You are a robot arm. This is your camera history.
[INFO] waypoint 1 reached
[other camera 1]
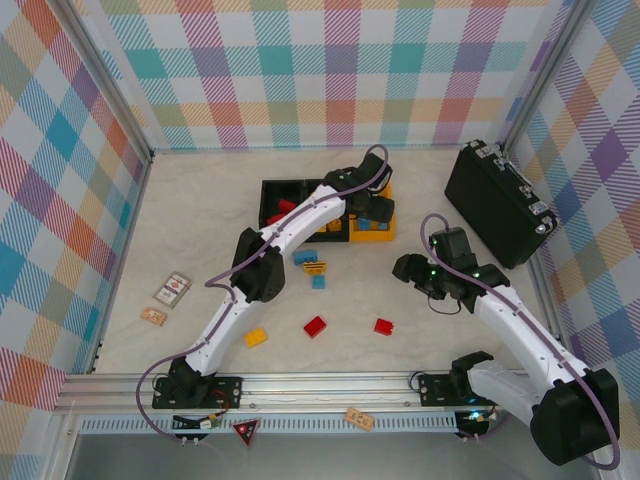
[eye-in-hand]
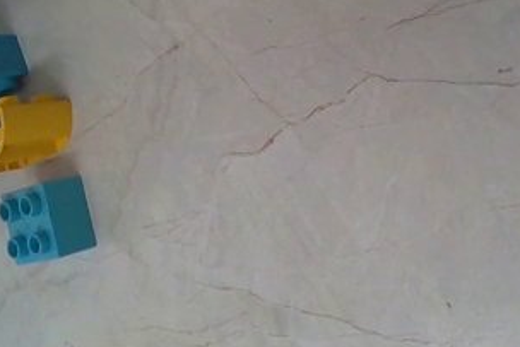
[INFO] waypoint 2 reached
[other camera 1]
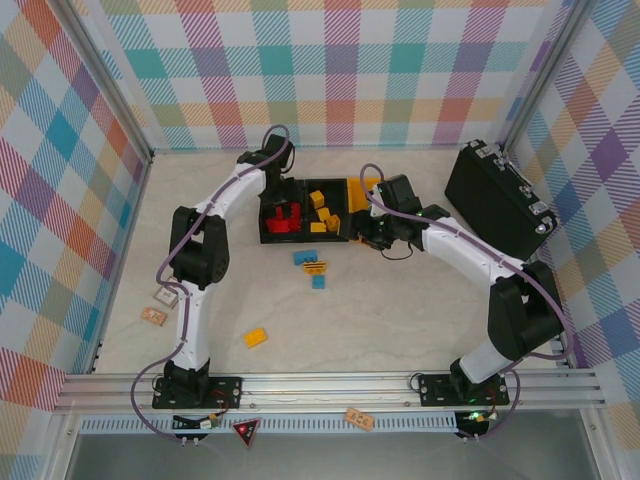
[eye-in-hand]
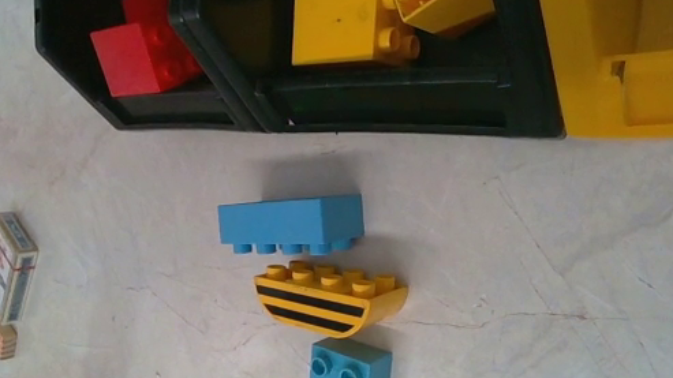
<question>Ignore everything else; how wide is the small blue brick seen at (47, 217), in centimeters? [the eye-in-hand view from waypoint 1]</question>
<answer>Approx. 3.7 cm.</answer>
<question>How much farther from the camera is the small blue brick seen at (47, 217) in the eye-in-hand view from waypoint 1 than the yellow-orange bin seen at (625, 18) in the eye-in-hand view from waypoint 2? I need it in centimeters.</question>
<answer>12.4 cm.</answer>
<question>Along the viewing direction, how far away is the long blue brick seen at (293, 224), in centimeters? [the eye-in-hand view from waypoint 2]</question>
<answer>Approx. 23.2 cm.</answer>
